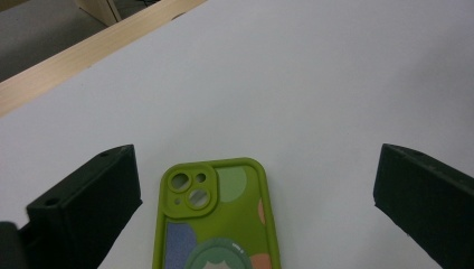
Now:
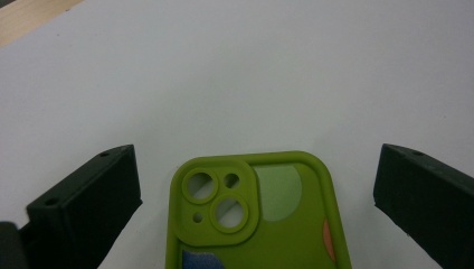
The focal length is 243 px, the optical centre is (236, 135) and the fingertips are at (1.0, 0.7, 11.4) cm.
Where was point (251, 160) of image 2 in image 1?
[214, 164]
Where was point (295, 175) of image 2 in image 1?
[243, 173]
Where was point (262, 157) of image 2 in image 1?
[221, 162]
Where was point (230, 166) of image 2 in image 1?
[200, 168]
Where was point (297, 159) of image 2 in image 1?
[245, 163]
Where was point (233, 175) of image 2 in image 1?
[202, 174]
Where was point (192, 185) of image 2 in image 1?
[177, 182]
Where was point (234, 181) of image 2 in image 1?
[203, 178]
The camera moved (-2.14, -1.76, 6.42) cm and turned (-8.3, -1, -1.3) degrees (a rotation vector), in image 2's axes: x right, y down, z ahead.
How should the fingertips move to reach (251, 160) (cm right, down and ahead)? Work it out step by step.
In image 1: (214, 164)
Lens distortion: small
Corrected for the turn = (214, 164) rotated by (8.3, 1, 1.3) degrees = (218, 128)
Disparity in x = 218 - 251 = -33 px
Pixels from centre = 218 - 236 = -18 px
Depth = (focal length × move right - pixels from centre × move ahead) / disparity = (243 × (-2.14) - (-18) × 6.42) / (-33) = (-520.02 - (-115.56)) / (-33) = -404.46 / (-33) = 12.3 cm
Right of the camera = (x - centre x) × depth / focal length = (251 - 236) × 12.3 / 243 = 0.8 cm
Down from the camera = (y - centre y) × depth / focal length = (160 - 135) × 12.3 / 243 = 1.3 cm
From the fingertips = (right, down, depth) - fingertips = (0.8, 1.3, 12.3) - (1.0, 0.7, 11.4) = (-0.2, 0.6, 0.9) cm
If I closed now, would that point be between the fingertips? maybe
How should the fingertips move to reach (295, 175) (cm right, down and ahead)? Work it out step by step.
In image 1: (243, 173)
Lens distortion: small
Corrected for the turn = (243, 173) rotated by (8.3, 1, 1.3) degrees = (247, 138)
Disparity in x = 247 - 295 = -48 px
Pixels from centre = 247 - 236 = 11 px
Depth = (focal length × move right - pixels from centre × move ahead) / disparity = (243 × (-2.14) - 11 × 6.42) / (-48) = (-520.02 - 70.62) / (-48) = -590.64 / (-48) = 12.3 cm
Right of the camera = (x - centre x) × depth / focal length = (295 - 236) × 12.3 / 243 = 3.0 cm
Down from the camera = (y - centre y) × depth / focal length = (175 - 135) × 12.3 / 243 = 2.0 cm
From the fingertips = (right, down, depth) - fingertips = (3.0, 2.0, 12.3) - (1.0, 0.7, 11.4) = (2.0, 1.3, 0.9) cm
If I closed now, would that point be between the fingertips? maybe
